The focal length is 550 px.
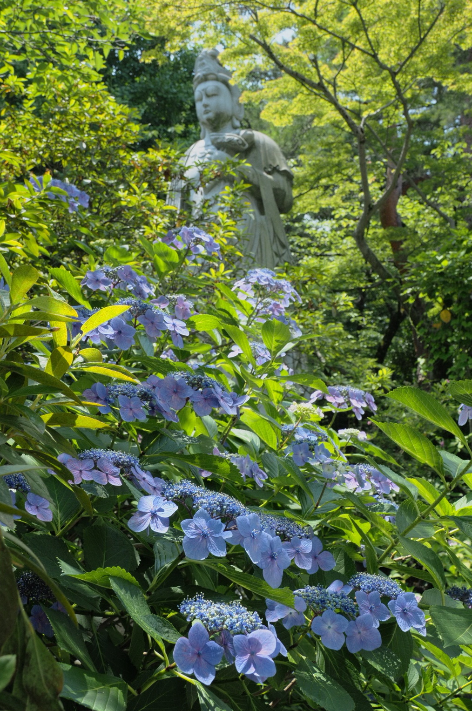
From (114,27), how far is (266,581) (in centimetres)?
332

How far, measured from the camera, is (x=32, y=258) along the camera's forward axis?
5.66 ft

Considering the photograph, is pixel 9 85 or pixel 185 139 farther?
pixel 185 139

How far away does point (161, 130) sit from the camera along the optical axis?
12.8 meters

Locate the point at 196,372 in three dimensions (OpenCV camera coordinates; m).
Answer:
(-0.08, 0.03, 1.08)

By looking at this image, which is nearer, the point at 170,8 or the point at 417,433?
the point at 417,433

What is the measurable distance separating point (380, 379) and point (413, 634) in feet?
13.6

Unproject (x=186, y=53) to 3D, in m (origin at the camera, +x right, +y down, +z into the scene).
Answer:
(-1.21, -7.46, 13.54)

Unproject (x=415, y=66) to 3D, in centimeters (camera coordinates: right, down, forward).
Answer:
(199, -319, 606)

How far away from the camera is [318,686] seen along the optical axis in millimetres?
607

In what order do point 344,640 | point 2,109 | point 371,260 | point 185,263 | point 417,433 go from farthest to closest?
point 371,260
point 2,109
point 185,263
point 417,433
point 344,640

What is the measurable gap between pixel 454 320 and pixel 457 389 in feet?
17.5

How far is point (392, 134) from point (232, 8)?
3133mm

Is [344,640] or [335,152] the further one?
[335,152]

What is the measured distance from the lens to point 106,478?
2.49ft

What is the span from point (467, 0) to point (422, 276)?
2.91m

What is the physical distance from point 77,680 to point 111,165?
3074mm

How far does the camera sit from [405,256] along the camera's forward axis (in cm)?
800

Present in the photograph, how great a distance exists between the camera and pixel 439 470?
0.87m

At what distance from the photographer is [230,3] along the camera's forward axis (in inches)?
230

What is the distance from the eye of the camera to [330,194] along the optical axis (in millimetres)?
10131

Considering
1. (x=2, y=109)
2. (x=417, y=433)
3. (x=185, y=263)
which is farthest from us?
(x=2, y=109)

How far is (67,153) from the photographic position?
3.05 meters
